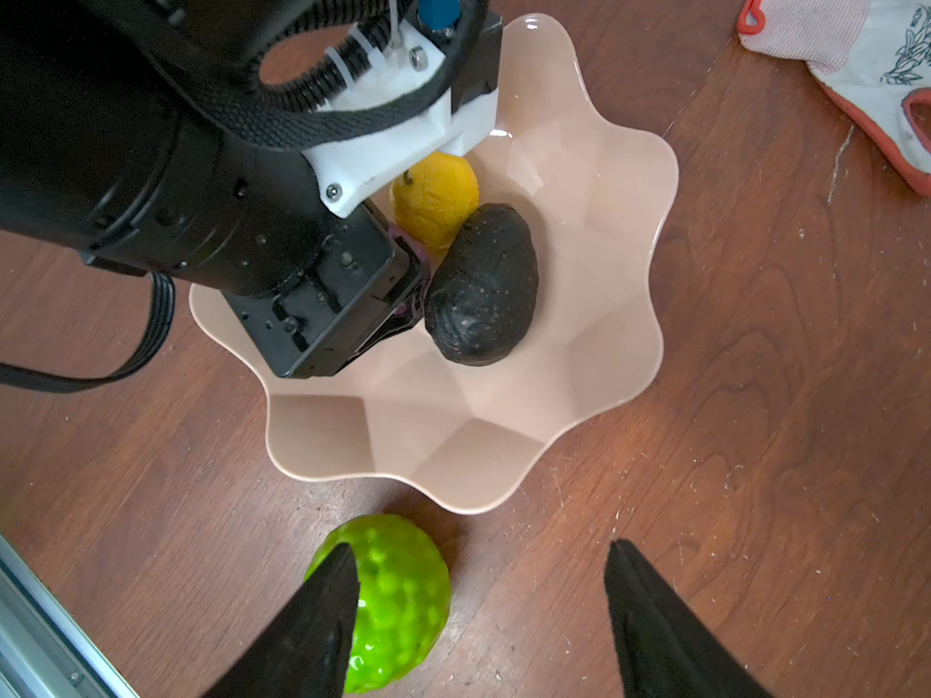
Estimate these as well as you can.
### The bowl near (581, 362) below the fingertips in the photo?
no

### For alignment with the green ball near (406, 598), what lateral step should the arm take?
left by 3.5 centimetres

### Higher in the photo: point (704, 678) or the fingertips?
the fingertips

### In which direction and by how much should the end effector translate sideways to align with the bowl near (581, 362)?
right by 5.6 centimetres

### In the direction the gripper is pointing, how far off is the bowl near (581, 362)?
12.7 centimetres

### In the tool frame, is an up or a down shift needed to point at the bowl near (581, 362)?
down

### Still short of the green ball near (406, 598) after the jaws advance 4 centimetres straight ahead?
yes

